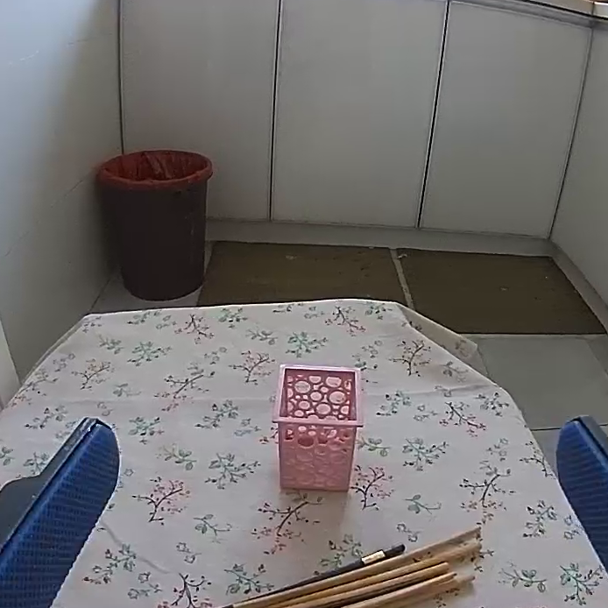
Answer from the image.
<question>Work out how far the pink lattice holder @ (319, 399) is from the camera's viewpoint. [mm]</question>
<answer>It's about 511 millimeters away.</answer>
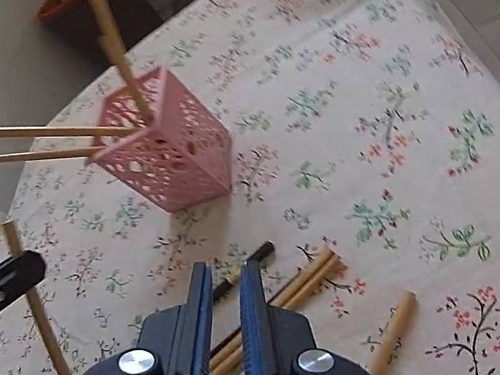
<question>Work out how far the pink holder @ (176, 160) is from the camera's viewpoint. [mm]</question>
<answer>It's about 339 millimeters away.</answer>
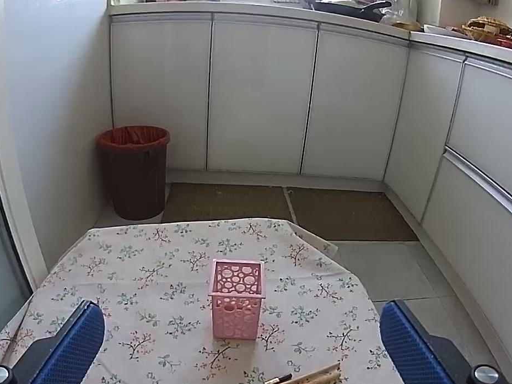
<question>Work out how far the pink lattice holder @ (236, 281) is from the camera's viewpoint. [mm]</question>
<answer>It's about 513 millimeters away.</answer>
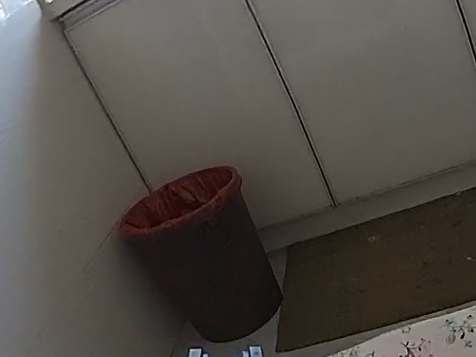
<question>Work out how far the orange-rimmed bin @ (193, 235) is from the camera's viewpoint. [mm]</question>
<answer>It's about 948 millimeters away.</answer>
